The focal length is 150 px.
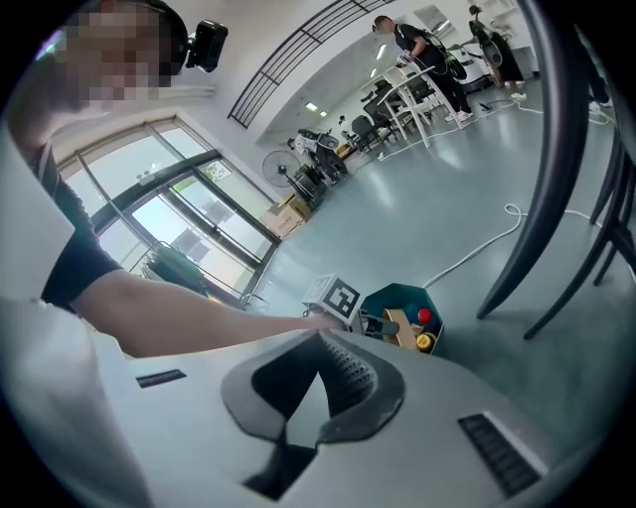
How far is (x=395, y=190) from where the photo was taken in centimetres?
119.0

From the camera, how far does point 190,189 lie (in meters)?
2.036

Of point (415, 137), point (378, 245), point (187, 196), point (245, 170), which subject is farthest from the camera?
point (245, 170)

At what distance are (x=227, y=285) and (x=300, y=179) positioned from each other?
269.1cm

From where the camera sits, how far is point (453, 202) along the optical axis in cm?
64.4

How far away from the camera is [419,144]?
1.389 meters

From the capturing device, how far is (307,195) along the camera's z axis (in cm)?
340.8

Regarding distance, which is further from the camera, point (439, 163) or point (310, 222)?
point (310, 222)

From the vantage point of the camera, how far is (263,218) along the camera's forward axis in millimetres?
2812

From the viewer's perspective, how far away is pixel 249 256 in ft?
8.260

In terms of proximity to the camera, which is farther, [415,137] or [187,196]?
[187,196]

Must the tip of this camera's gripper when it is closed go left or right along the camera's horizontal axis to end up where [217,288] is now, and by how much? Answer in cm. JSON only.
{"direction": "left", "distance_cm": 145.7}

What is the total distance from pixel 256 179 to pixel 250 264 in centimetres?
207.2

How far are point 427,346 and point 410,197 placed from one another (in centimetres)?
102.9

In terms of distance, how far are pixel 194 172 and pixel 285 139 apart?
3842 millimetres

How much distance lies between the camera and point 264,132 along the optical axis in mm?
3194

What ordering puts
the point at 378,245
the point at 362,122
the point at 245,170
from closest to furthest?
the point at 378,245 → the point at 362,122 → the point at 245,170

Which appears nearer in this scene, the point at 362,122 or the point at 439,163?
the point at 439,163

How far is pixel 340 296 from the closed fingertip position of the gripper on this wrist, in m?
0.138

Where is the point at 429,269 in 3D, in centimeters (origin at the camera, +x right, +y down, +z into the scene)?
(47.6, 5.3, 56.2)

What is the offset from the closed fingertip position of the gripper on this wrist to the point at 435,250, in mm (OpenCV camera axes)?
(542, -83, 483)

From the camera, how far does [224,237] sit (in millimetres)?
2256

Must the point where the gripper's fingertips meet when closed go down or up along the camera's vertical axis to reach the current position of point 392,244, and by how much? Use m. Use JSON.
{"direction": "up", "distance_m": 0.126}

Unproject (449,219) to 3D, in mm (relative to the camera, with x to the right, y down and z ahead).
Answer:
(667, -192, 615)

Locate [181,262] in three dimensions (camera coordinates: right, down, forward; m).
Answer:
(-1.424, 0.055, 1.217)

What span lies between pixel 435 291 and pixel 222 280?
2458 mm

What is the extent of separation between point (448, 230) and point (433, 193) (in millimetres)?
377
